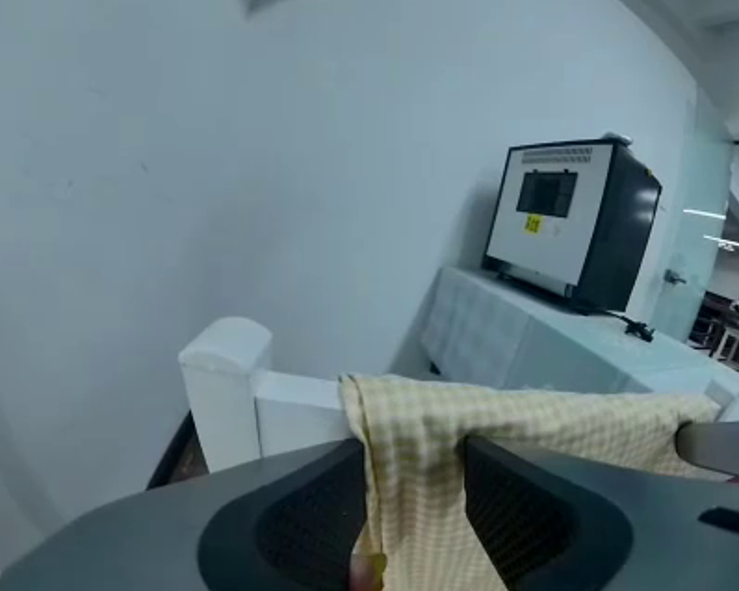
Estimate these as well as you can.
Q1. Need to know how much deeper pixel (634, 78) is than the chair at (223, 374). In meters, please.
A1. About 0.804 meters.

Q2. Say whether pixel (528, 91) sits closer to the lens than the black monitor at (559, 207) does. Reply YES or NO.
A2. NO.

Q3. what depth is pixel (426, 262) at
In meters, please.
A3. I'd estimate 1.119 meters.

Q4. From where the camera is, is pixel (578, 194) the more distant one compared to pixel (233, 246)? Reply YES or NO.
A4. NO.

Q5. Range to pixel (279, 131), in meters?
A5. 0.924 meters, roughly.

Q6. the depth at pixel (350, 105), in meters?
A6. Approximately 0.917 meters.

